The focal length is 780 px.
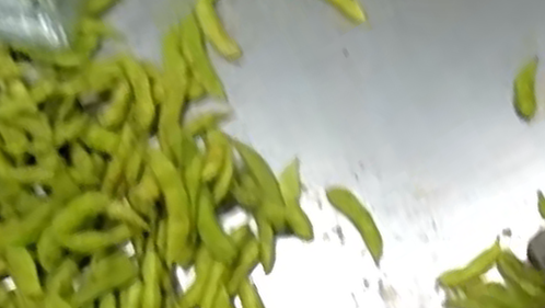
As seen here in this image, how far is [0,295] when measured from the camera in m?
0.461

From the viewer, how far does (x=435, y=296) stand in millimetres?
438

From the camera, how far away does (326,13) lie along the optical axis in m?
0.521

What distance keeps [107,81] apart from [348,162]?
0.158 meters

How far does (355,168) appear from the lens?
1.563 feet

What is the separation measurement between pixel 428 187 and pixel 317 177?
0.067m

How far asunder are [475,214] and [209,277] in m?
0.160

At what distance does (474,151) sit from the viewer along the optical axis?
1.550 feet

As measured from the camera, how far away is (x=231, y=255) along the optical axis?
1.475 ft

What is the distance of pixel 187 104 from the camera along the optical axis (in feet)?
1.641

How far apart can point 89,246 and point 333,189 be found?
0.143 metres

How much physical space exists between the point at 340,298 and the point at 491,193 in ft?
0.364

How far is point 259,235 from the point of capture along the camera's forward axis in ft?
1.510

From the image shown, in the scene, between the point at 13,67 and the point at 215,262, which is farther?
the point at 13,67

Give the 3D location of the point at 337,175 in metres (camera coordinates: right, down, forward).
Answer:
(0.040, 0.013, 0.476)

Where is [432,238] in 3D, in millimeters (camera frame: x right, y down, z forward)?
(94, 50, 453)

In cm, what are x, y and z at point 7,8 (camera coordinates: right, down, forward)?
(-16.0, -8.8, 50.9)

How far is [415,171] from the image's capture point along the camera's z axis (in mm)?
472

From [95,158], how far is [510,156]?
9.85 inches
